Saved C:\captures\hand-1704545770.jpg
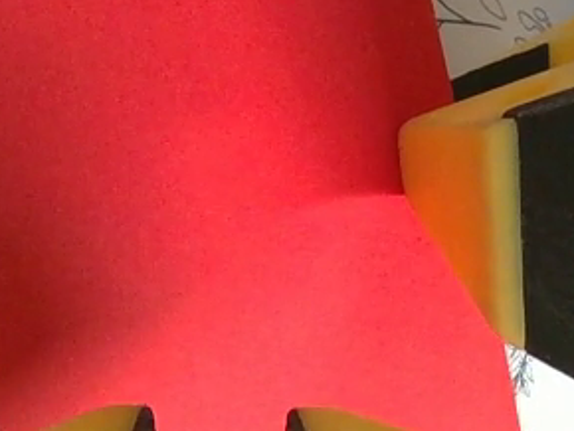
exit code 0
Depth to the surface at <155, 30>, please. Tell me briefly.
Close to 12 centimeters.

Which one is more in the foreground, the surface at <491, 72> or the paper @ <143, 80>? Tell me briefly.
It looks like the paper @ <143, 80> is nearer.

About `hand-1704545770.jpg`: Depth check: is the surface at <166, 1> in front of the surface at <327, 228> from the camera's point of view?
yes

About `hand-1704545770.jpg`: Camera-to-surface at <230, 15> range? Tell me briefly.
Around 12 centimeters.

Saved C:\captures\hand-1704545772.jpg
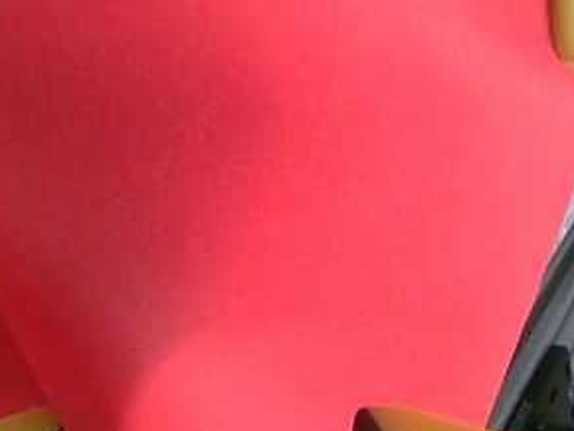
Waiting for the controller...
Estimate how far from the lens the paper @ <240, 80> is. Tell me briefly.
Around 8 centimeters.

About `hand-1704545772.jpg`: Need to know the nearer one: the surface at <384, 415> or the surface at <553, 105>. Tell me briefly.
It looks like the surface at <384, 415> is nearer.

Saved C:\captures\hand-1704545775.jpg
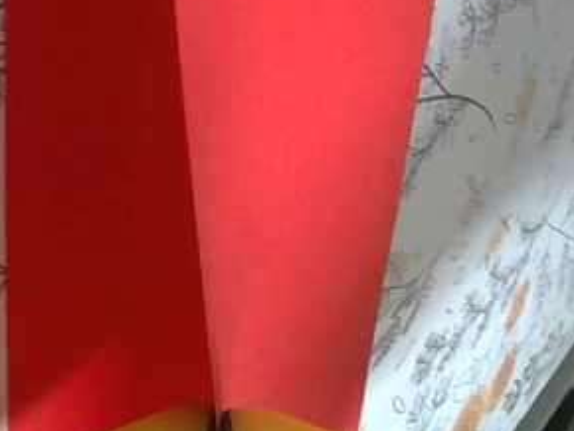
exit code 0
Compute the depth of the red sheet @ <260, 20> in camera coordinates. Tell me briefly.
Somewhere near 10 centimeters.

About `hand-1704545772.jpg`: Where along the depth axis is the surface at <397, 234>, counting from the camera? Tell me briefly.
Roughly 10 centimeters.

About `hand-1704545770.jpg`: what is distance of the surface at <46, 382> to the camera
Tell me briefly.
Depth: 11 centimeters.

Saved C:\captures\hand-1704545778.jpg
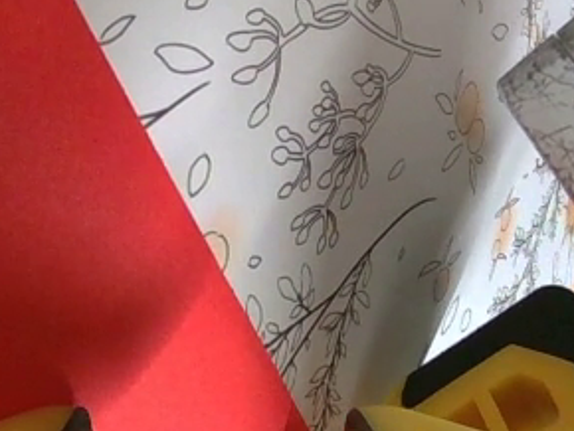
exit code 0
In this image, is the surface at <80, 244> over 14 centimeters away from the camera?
no

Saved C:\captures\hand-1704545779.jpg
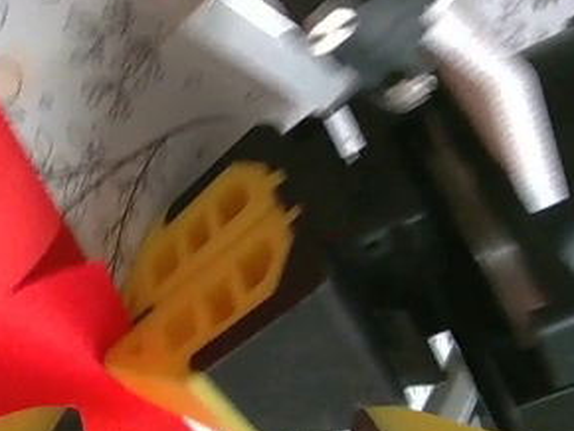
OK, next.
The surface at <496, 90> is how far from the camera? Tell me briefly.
That's 13 centimeters.

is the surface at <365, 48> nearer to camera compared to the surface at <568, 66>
yes

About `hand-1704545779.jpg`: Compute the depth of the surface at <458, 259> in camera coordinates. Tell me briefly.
It's 16 centimeters away.

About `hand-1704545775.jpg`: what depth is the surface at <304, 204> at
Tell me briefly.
It's roughly 12 centimeters from the lens.

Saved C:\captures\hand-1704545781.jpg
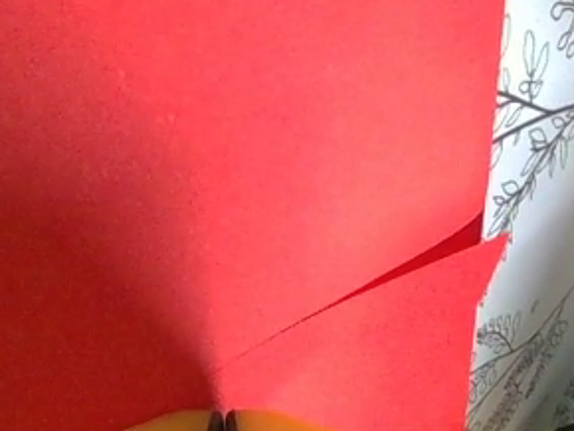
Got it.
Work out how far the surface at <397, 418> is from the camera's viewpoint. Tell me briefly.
It's about 13 centimeters away.

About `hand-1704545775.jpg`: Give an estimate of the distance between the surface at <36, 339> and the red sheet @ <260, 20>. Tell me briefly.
roughly 5 centimeters

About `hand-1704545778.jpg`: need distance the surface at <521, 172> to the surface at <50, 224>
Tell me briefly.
roughly 17 centimeters

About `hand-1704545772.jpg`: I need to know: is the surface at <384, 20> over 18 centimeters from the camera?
no

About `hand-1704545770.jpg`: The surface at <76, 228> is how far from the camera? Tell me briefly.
I'd estimate 11 centimeters.

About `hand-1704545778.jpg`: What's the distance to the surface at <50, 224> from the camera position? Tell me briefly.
Around 9 centimeters.

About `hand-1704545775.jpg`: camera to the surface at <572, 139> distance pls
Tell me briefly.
About 31 centimeters from the camera.

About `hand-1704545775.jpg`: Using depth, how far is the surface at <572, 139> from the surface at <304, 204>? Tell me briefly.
It comes to 22 centimeters.

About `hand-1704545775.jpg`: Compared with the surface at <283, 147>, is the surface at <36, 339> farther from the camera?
no

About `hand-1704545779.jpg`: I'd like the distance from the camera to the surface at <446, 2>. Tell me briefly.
Looks like 11 centimeters.

